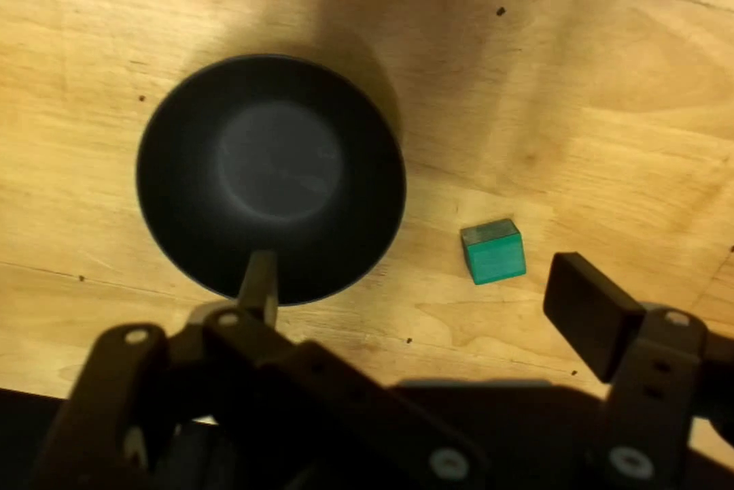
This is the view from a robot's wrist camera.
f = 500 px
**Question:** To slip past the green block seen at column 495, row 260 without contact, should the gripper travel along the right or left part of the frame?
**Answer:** left

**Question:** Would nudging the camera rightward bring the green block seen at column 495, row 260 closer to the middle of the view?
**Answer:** yes

